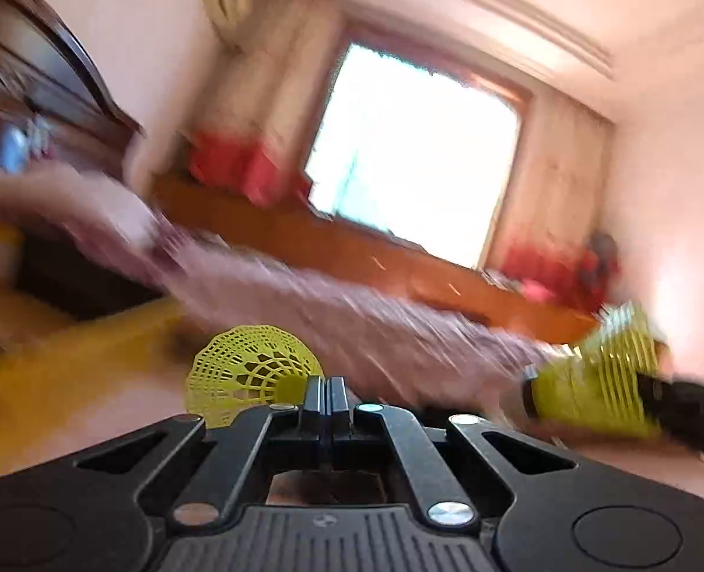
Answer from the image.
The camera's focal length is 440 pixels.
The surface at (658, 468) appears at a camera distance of 0.682 meters.
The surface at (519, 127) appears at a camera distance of 3.170 meters.
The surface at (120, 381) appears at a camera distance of 0.425 meters.
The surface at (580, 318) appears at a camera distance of 2.516 meters.
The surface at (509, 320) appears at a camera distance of 2.718 meters.
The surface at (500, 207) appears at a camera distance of 3.199 meters.
